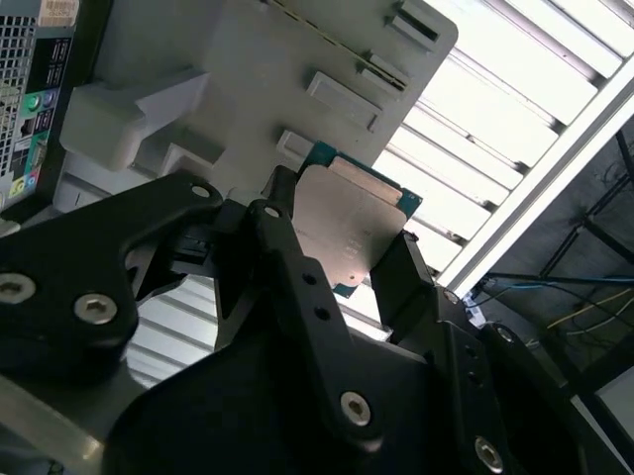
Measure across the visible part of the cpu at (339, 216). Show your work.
True size ≈ 4.2 cm
Edges: (296, 185), (385, 250)
Size in pixels = √((385 − 296)² + (250 − 185)²) = 110 px
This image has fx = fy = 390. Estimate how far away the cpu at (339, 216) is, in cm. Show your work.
Distance = focal length × true size / size in pixels = 390 × 4.2 / 110 = 14.9 cm
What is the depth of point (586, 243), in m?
1.26
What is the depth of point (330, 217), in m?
0.14
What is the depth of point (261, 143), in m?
0.31
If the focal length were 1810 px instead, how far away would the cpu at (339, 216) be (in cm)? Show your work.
Distance = focal length × true size / size in pixels = 1810 × 4.2 / 110 = 69.1 cm
